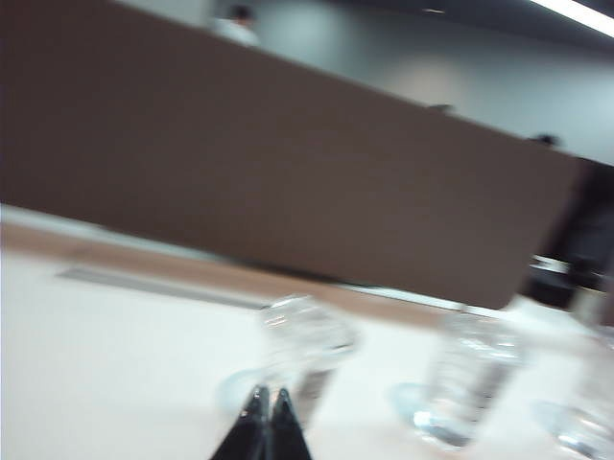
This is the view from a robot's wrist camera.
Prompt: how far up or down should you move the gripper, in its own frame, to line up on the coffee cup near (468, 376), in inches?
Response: Down: 10.4 inches.

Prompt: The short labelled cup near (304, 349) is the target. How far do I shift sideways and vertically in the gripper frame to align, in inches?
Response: Left: 0.1 inches; down: 7.9 inches.

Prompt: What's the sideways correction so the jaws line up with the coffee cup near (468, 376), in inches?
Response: Right: 6.4 inches.

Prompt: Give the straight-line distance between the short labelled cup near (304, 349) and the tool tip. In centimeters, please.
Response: 30.0 centimeters.

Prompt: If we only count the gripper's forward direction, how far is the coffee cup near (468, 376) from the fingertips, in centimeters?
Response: 25.3 centimeters.

